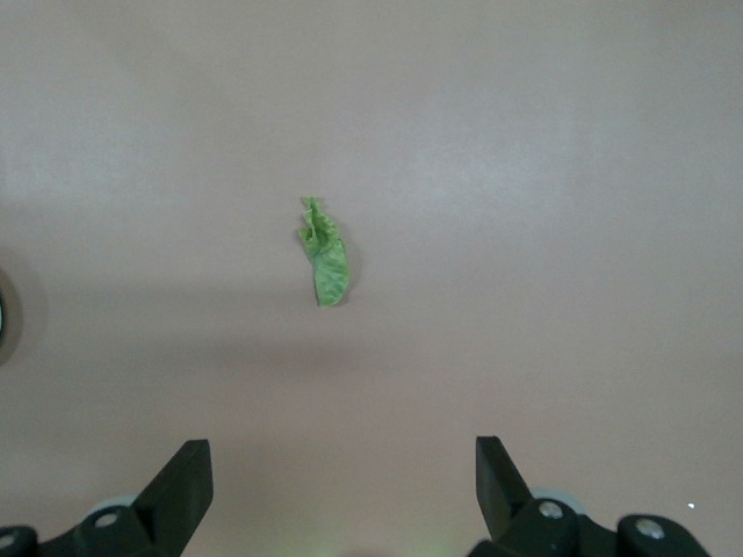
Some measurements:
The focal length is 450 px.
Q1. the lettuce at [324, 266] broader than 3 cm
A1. yep

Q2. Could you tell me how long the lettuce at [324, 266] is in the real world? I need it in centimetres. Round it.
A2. 15 cm

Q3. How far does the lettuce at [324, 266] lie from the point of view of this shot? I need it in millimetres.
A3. 616 mm

